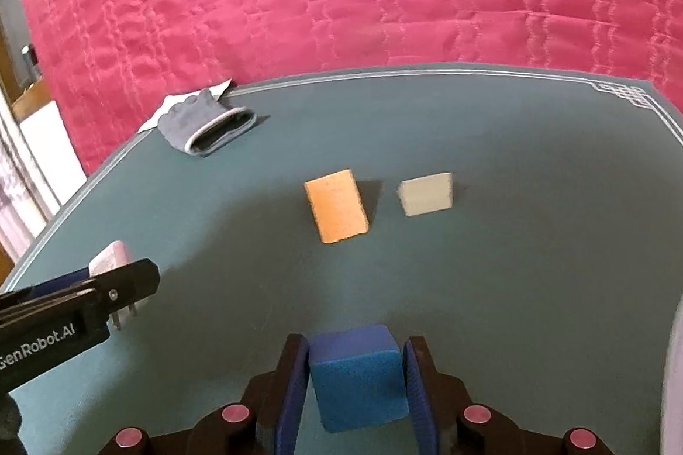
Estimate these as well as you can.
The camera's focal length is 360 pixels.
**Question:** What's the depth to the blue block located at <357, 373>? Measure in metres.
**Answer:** 0.108 m.

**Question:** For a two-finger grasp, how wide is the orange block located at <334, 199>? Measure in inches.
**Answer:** I'd estimate 1.2 in.

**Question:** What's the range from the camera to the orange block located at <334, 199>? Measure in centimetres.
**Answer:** I'd say 22.2 cm.

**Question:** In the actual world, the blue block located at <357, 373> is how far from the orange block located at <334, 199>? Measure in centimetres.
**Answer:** About 13.4 cm apart.

